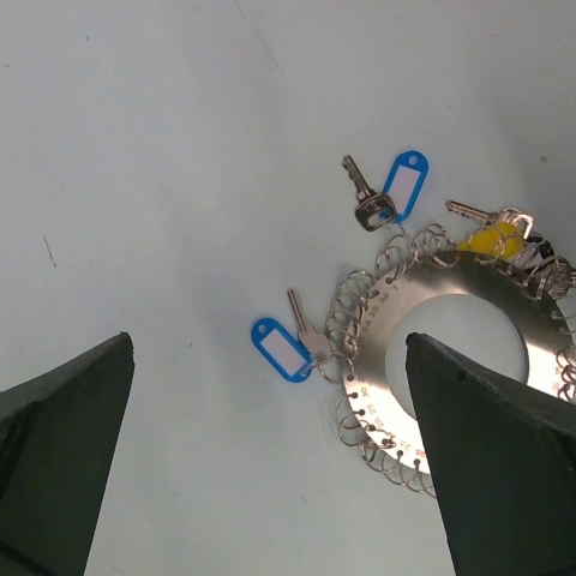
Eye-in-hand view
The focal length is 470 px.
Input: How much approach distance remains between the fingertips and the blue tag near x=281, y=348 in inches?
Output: 3.3 inches
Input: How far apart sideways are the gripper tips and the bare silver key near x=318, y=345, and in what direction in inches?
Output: Right 1.2 inches
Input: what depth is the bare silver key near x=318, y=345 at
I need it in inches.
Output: 11.9 inches
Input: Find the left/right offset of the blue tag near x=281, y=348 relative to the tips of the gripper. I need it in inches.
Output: Right 0.3 inches
